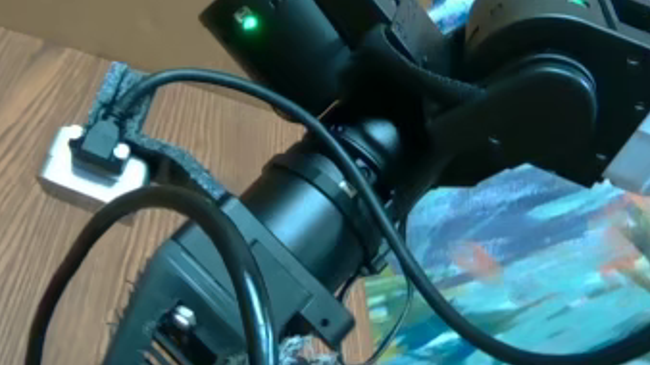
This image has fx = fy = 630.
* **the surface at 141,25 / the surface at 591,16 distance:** 26.0 inches
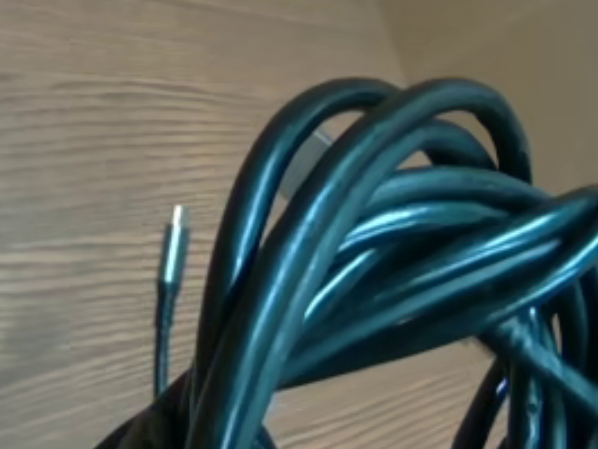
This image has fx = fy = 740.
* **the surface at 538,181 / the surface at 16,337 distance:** 21.5 inches
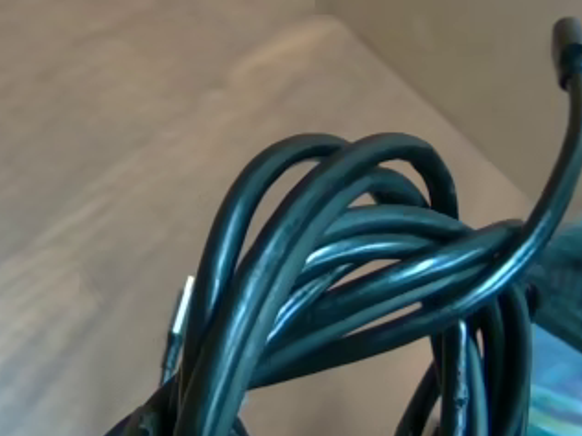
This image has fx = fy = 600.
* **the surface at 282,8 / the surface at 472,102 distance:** 10.6 inches
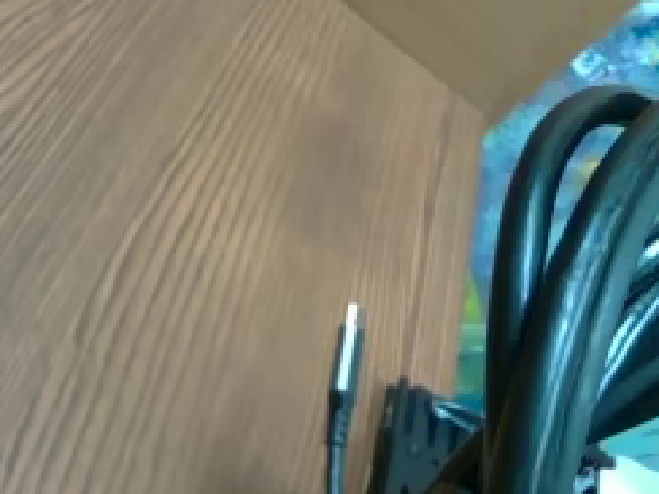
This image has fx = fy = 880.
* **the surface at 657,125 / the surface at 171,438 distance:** 17.9 inches
